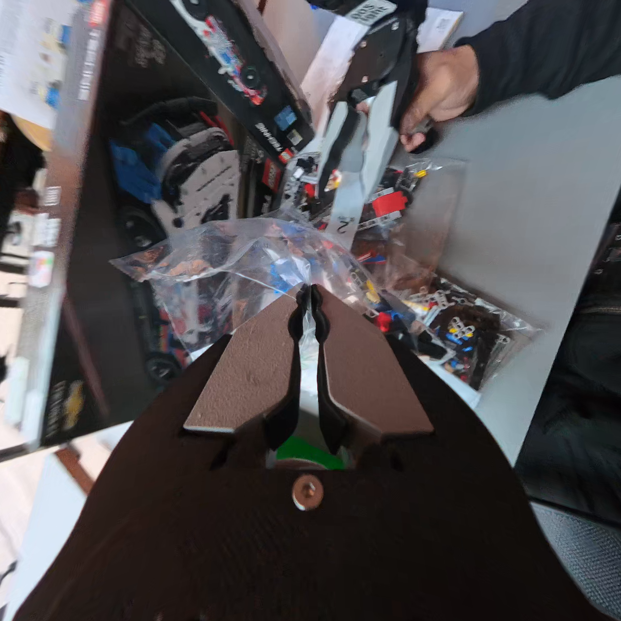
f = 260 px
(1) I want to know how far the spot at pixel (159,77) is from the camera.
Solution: I'd estimate 25.0 cm.
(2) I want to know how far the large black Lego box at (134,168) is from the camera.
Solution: I'd estimate 24.5 cm.
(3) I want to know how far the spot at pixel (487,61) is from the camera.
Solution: I'd estimate 26.2 cm.
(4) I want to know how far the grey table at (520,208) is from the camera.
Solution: I'd estimate 30.4 cm.
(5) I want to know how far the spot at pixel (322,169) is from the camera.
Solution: I'd estimate 30.3 cm.
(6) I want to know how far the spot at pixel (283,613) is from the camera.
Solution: I'd estimate 3.7 cm.
